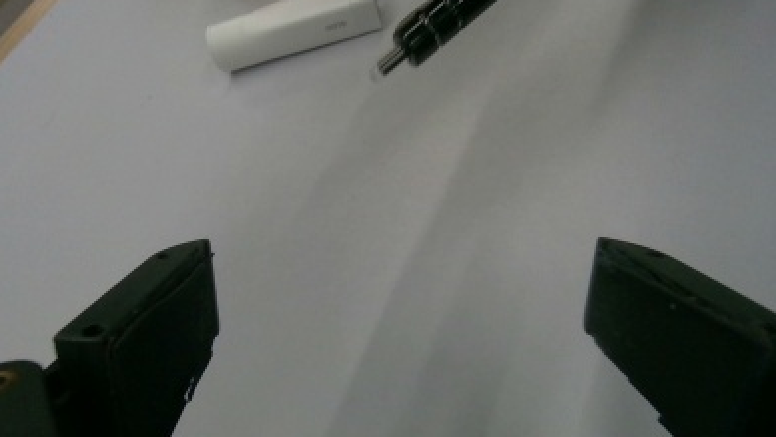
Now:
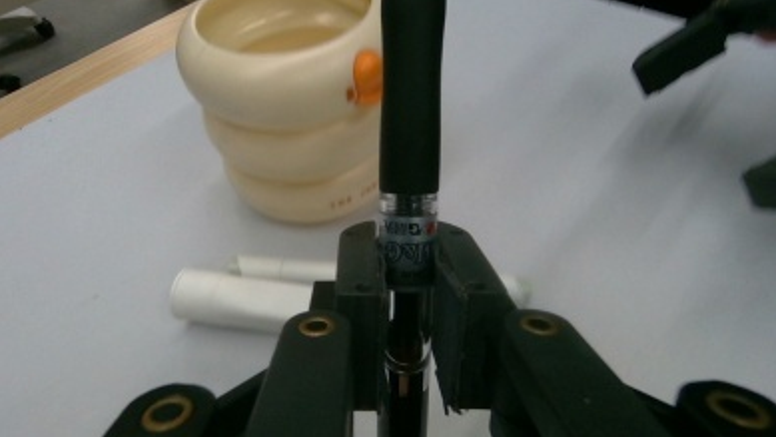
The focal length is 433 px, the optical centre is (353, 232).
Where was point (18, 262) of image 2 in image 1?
[76, 108]
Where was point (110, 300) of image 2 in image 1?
[162, 95]
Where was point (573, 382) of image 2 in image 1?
on the gripper
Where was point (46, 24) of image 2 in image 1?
hidden
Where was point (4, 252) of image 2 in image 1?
[62, 107]
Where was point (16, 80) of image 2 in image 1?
hidden
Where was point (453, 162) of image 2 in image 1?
out of view
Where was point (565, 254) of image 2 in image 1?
out of view
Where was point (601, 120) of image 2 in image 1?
out of view
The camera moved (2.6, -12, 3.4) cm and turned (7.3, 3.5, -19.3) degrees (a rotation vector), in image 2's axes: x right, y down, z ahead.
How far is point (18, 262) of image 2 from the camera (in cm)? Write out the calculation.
Match in image 1: (76, 108)
Lens distortion: small
Corrected for the turn = (76, 108) rotated by (-7.3, -3.5, 19.3) degrees = (98, 74)
Shift in y = 74 - 262 = -188 px
Pixels from centre = 74 - 232 = -158 px
Depth = (focal length * move down - pixels from centre * move ahead) / shift = (433 * (-12) - (-158) * 3.4) / (-188) = (-5196 - (-537.2)) / (-188) = -4658.8 / (-188) = 24.8 cm
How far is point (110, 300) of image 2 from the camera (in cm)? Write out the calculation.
Match in image 1: (162, 95)
Lens distortion: small
Corrected for the turn = (162, 95) rotated by (-7.3, -3.5, 19.3) degrees = (185, 92)
Shift in y = 92 - 300 = -208 px
Pixels from centre = 92 - 232 = -140 px
Depth = (focal length * move down - pixels from centre * move ahead) / shift = (433 * (-12) - (-140) * 3.4) / (-208) = (-5196 - (-476)) / (-208) = -4720 / (-208) = 22.7 cm
